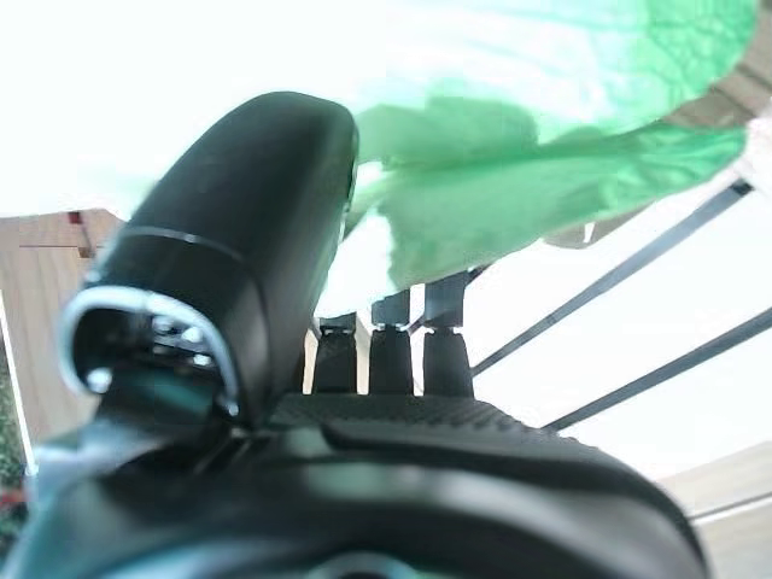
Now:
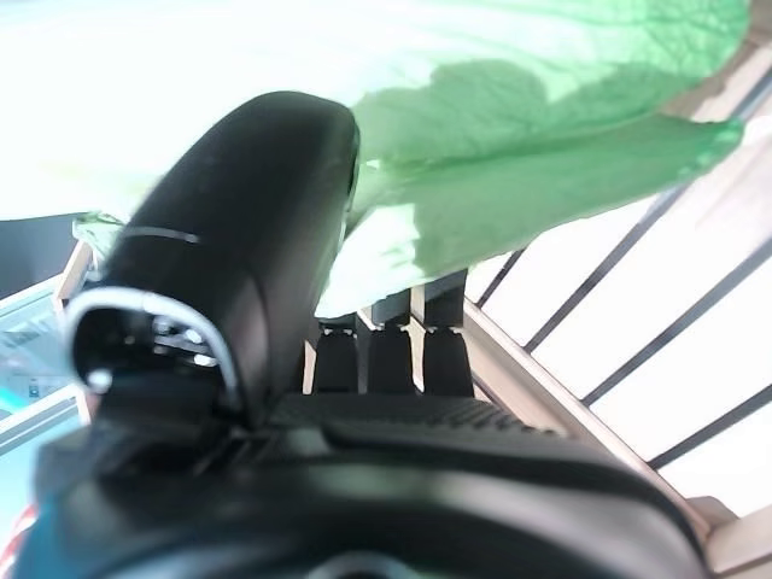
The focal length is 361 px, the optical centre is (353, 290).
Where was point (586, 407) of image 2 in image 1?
hidden
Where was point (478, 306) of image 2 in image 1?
hidden
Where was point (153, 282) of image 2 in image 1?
on the gripper
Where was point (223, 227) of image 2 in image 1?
on the gripper
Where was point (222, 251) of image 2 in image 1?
on the gripper
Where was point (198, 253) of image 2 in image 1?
on the gripper
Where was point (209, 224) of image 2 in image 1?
on the gripper
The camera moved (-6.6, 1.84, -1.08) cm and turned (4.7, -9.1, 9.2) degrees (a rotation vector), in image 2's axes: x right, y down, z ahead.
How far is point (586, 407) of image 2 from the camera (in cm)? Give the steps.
Same point in image 1: hidden, so can't triangulate
Estimated depth ≈ 38.2 cm
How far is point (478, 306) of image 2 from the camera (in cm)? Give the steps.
Same point in image 1: hidden, so can't triangulate
Estimated depth ≈ 45.3 cm
